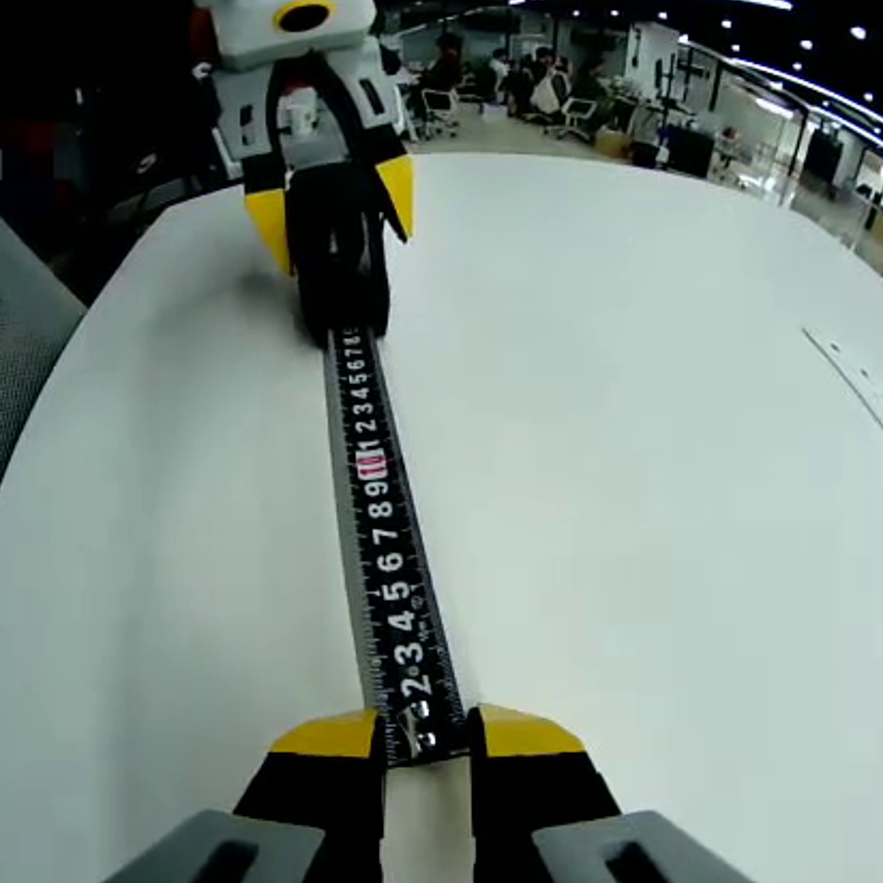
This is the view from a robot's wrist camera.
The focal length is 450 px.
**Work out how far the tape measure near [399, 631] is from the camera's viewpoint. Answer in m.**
0.127 m

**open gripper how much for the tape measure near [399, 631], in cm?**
2.4 cm

